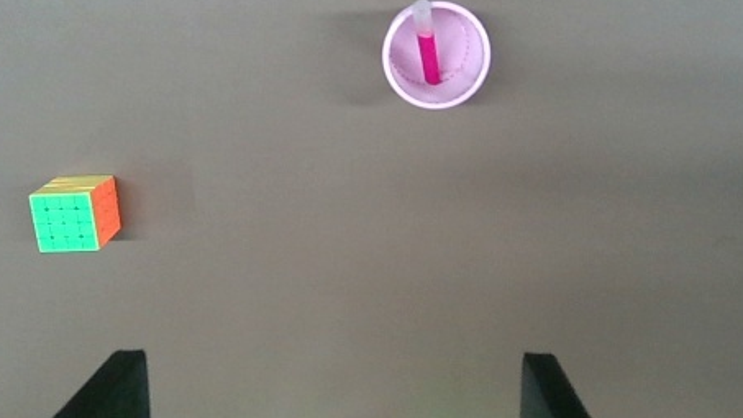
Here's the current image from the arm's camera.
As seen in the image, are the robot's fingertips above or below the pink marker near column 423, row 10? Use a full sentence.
In the image, the robot's fingertips are below the pink marker near column 423, row 10.
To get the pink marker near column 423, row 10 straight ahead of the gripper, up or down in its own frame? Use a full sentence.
In the tool frame, pointing straight at the pink marker near column 423, row 10 requires the gripper to move up.
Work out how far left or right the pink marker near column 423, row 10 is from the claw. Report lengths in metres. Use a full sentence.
In the left-right direction, the pink marker near column 423, row 10 is displaced from the claw by 0.052 metres right.
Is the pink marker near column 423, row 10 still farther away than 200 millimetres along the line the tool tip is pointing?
yes
